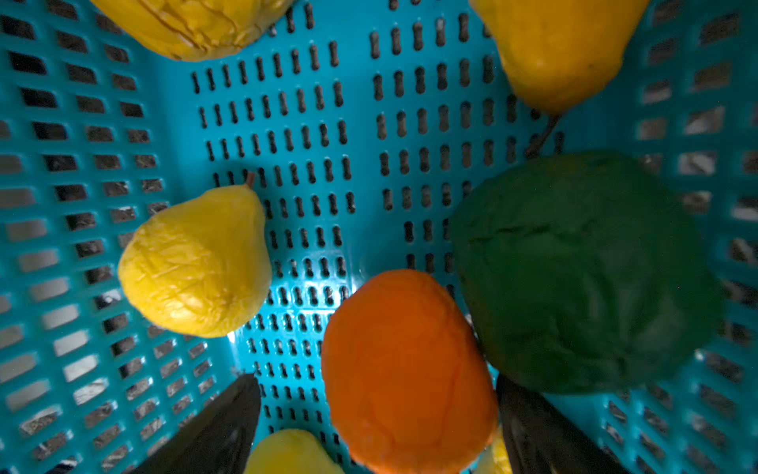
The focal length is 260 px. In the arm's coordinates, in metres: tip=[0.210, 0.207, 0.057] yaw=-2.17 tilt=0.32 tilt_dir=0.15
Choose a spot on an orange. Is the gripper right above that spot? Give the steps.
Orange: at (406, 369)
Going straight down, the gripper lands at: (375, 386)
Error right in the image ≈ 0.012 m
Error up in the image ≈ 0.016 m
Image right, in the arm's axes = (cos(yaw), sin(yaw)) = (cos(-2.17), sin(-2.17)) = (-0.564, -0.826)
Image up, in the arm's axes = (-sin(yaw), cos(yaw)) = (0.826, -0.564)
Move = error right · image right + error up · image up = 0.012 · (-0.564, -0.826) + 0.016 · (0.826, -0.564) = (0.006, -0.019) m
New position = tip + move = (0.210, 0.207) + (0.006, -0.019) = (0.216, 0.188) m
Distance to move = √(0.006² + (-0.019)²) = 0.01992 m
Lined up (within 0.02 m)? 0.01992 < 0.02, so yes
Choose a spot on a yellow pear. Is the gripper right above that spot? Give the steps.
Yellow pear: at (197, 262)
Going straight down, the gripper lands at: (375, 386)
Error right in the image ≈ -0.067 m
Error up in the image ≈ 0.039 m
Image right, in the arm's axes = (cos(yaw), sin(yaw)) = (cos(-2.17), sin(-2.17)) = (-0.564, -0.826)
Image up, in the arm's axes = (-sin(yaw), cos(yaw)) = (0.826, -0.564)
Move = error right · image right + error up · image up = -0.067 · (-0.564, -0.826) + 0.039 · (0.826, -0.564) = (0.070, 0.033) m
New position = tip + move = (0.210, 0.207) + (0.070, 0.033) = (0.280, 0.240) m
Distance to move = √(0.070² + 0.033²) = 0.077 m
Lined up (within 0.02 m)? 0.077 ≥ 0.02, so no
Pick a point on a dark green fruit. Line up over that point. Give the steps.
Dark green fruit: at (582, 271)
Going straight down, the gripper lands at: (375, 386)
Error right in the image ≈ 0.050 m
Error up in the image ≈ 0.050 m
Image right, in the arm's axes = (cos(yaw), sin(yaw)) = (cos(-2.17), sin(-2.17)) = (-0.564, -0.826)
Image up, in the arm's axes = (-sin(yaw), cos(yaw)) = (0.826, -0.564)
Move = error right · image right + error up · image up = 0.050 · (-0.564, -0.826) + 0.050 · (0.826, -0.564) = (0.013, -0.070) m
New position = tip + move = (0.210, 0.207) + (0.013, -0.070) = (0.223, 0.137) m
Distance to move = √(0.013² + (-0.070)²) = 0.071 m
Lined up already (within 0.02 m)? 0.071 ≥ 0.02, so no
